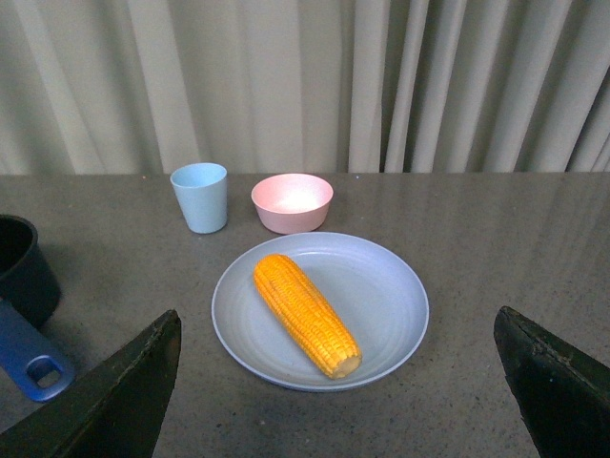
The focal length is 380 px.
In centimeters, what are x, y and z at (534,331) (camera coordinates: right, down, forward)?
(5.2, 2.2, 8.6)

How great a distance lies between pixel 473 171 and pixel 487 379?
494 mm

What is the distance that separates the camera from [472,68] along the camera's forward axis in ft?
2.004

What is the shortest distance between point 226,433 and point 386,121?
1.807 ft

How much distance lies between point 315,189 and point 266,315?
0.246 m

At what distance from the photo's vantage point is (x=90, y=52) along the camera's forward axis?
0.597m

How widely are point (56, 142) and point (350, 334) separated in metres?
0.684

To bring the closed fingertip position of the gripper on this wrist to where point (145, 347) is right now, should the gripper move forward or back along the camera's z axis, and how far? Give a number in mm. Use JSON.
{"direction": "back", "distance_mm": 19}

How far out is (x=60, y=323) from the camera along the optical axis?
0.408m

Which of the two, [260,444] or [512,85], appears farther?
[512,85]

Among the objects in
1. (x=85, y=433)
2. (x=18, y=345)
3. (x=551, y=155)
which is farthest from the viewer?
(x=551, y=155)

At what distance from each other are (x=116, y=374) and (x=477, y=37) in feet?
2.236

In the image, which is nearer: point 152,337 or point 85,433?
point 85,433

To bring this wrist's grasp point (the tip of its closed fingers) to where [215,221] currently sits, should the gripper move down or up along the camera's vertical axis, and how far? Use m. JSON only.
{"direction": "up", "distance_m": 0.039}

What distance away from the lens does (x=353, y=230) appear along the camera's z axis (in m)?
0.554

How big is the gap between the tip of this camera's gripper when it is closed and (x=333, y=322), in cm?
25.9

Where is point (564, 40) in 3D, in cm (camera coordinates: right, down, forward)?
(41.0, -30.5, 59.4)

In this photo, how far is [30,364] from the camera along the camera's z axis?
0.262 meters

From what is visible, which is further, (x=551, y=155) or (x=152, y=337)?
(x=551, y=155)

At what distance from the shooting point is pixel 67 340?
39.0cm

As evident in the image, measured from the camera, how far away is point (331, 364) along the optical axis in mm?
332

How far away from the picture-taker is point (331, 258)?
19.05 inches

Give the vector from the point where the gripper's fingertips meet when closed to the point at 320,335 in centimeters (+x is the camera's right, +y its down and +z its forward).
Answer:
(0.6, 7.0, 24.3)

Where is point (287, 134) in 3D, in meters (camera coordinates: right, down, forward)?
(-0.031, -0.174, 0.666)

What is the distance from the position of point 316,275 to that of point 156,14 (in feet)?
1.488

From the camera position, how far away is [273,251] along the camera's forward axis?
1.559ft

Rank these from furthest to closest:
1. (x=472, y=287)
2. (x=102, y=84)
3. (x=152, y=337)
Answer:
(x=102, y=84), (x=472, y=287), (x=152, y=337)
